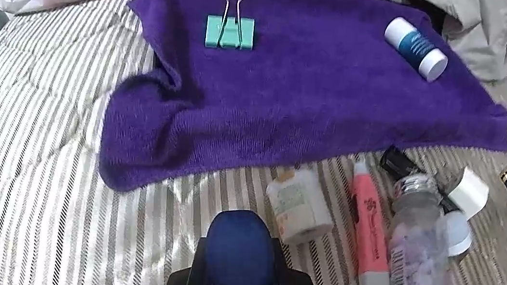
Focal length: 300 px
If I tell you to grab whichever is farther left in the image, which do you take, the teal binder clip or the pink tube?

The teal binder clip

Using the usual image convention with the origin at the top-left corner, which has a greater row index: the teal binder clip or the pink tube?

The pink tube

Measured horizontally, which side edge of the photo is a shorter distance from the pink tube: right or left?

Right

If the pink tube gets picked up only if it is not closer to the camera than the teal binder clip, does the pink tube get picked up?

No

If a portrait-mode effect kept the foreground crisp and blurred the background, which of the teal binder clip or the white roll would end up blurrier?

The teal binder clip

